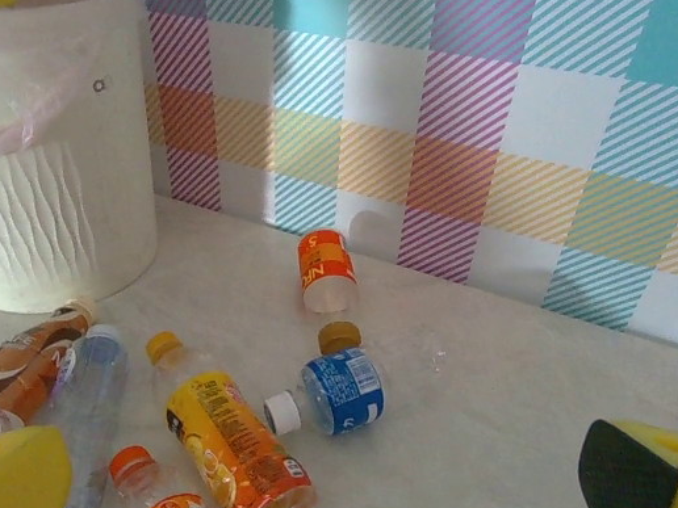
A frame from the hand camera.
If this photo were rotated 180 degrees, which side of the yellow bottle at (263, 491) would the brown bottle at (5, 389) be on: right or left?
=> right
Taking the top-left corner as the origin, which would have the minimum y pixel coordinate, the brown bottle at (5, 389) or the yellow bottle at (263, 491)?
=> the brown bottle
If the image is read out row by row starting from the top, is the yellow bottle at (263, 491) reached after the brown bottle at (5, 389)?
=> yes
